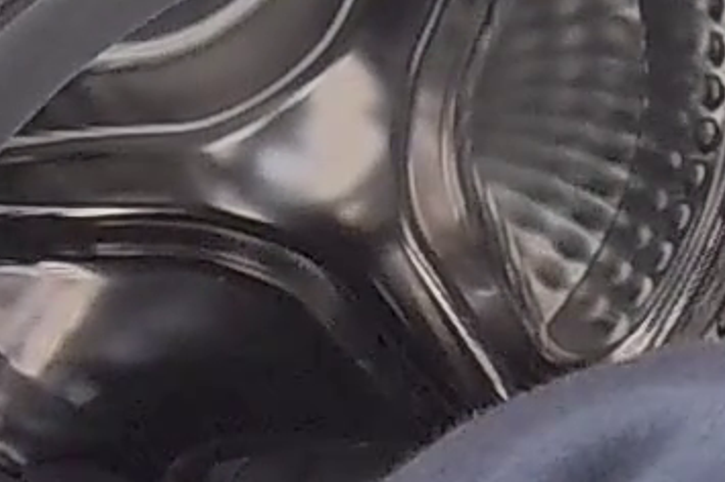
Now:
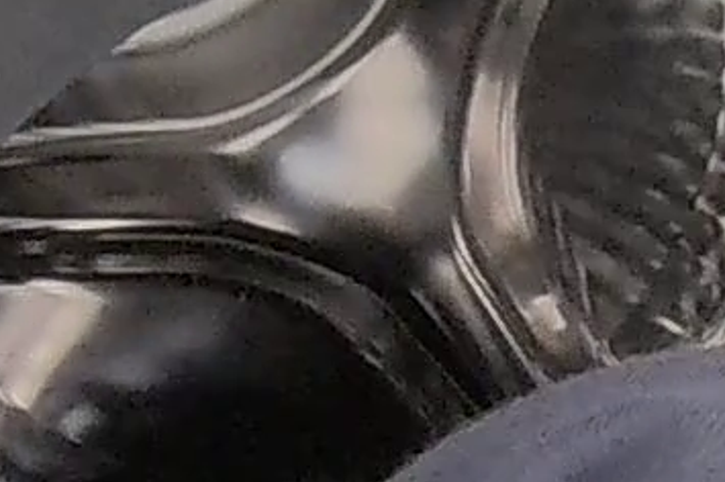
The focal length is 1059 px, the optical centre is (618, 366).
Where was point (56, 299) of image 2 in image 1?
[62, 280]
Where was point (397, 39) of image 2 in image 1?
[351, 58]
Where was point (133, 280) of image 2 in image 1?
[128, 262]
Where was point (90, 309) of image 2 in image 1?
[91, 290]
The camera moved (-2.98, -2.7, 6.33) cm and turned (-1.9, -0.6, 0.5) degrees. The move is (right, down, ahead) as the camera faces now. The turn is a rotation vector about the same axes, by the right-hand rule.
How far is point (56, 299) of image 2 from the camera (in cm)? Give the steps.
Same point in image 1: (62, 280)
Lens distortion: too large to triangulate
Depth: about 39.1 cm
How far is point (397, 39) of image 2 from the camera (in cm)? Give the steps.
Same point in image 1: (351, 58)
Lens distortion: too large to triangulate
Depth: about 37.6 cm
